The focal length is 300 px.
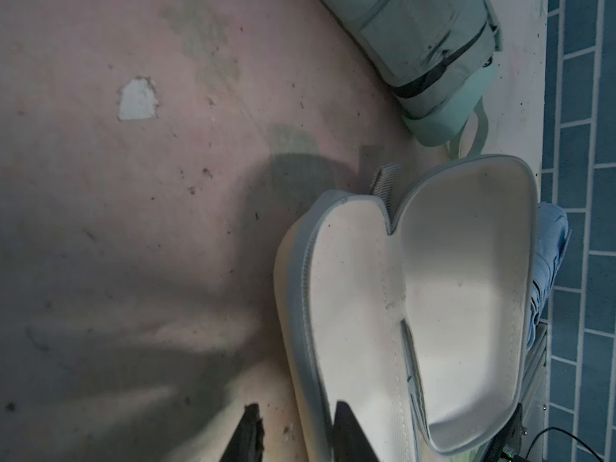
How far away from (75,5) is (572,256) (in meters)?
0.66

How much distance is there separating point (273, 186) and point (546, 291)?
1.143ft

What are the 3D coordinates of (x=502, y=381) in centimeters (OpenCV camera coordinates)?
(12.6, 9.1, 19.6)

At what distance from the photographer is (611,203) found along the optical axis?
46.1cm

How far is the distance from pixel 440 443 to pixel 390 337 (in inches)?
3.34

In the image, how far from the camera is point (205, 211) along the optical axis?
0.308 ft

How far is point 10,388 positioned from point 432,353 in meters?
0.19

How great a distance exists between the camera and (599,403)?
512mm

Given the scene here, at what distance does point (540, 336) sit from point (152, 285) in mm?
644

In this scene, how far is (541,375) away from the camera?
529 millimetres

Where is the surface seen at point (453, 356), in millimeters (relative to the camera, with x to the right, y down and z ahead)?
(90, 73, 186)

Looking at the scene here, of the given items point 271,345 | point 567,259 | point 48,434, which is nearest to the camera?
point 48,434

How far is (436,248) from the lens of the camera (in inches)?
6.47

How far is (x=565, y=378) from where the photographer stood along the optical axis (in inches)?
21.23

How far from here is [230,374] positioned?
102 mm

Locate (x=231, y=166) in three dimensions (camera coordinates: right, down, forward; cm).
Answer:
(-2.6, -2.0, 9.9)

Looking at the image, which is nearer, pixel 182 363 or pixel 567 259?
pixel 182 363

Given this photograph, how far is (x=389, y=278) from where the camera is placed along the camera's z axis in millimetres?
146

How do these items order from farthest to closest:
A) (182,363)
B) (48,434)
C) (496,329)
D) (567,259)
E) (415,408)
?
(567,259), (496,329), (415,408), (182,363), (48,434)

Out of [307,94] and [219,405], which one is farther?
[307,94]

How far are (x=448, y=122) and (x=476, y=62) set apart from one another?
0.086 ft

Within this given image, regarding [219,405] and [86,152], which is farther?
[219,405]

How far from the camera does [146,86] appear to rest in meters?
0.08
